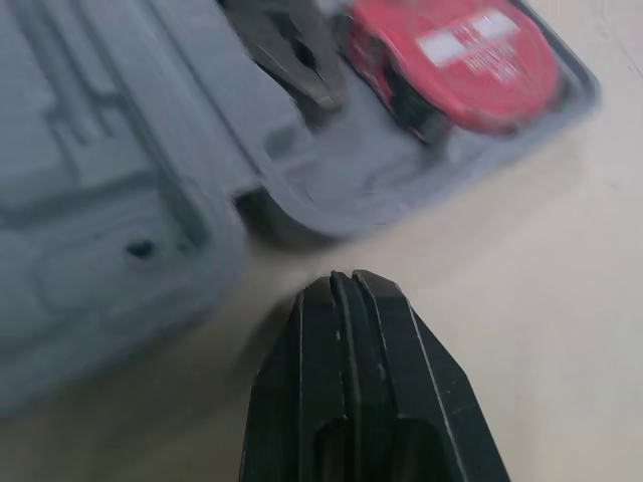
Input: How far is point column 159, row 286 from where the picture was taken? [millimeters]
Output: 71
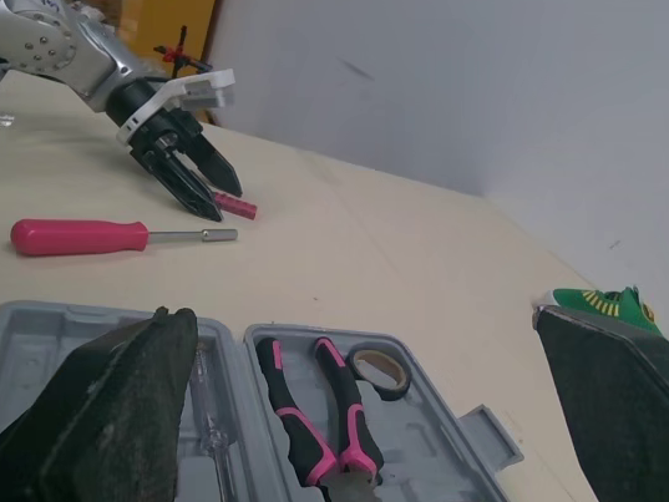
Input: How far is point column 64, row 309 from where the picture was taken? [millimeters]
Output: 252
